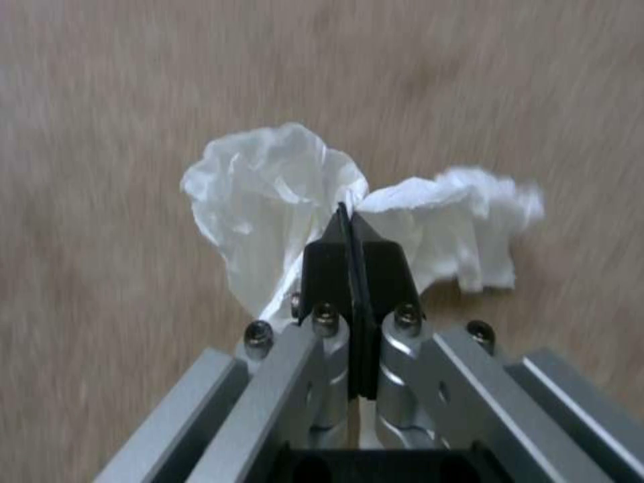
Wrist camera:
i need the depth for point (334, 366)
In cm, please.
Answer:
~9.2 cm
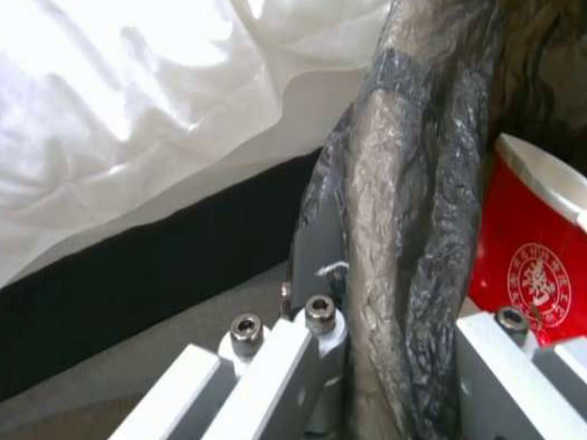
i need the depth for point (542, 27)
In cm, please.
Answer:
~16.3 cm
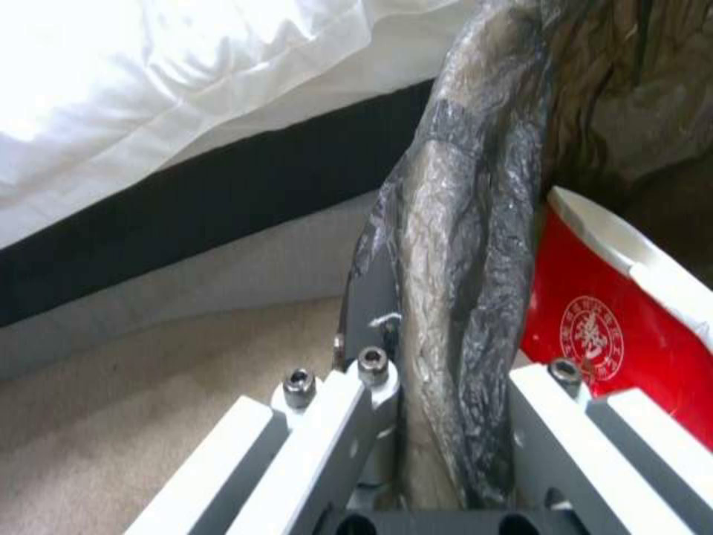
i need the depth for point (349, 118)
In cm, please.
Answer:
~51.6 cm
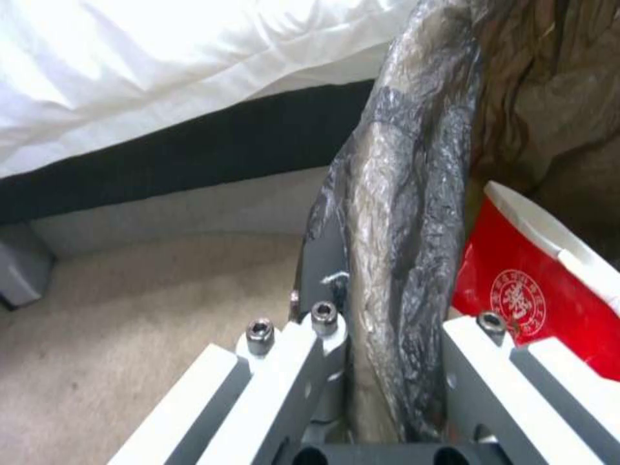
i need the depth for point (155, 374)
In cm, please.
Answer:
~56.1 cm
